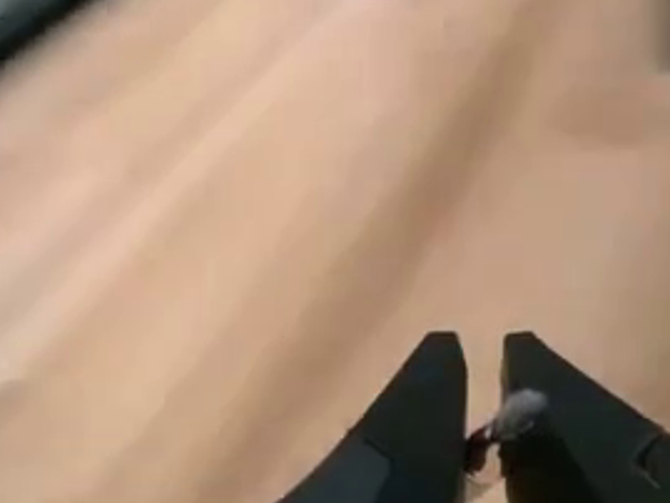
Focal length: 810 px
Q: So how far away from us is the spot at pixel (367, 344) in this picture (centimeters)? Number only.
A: 33.8
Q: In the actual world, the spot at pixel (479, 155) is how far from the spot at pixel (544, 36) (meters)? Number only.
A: 0.115
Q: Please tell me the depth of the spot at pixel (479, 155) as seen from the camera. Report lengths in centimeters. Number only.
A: 40.7
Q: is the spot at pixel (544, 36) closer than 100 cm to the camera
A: Yep.
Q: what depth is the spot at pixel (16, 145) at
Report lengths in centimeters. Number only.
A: 43.4
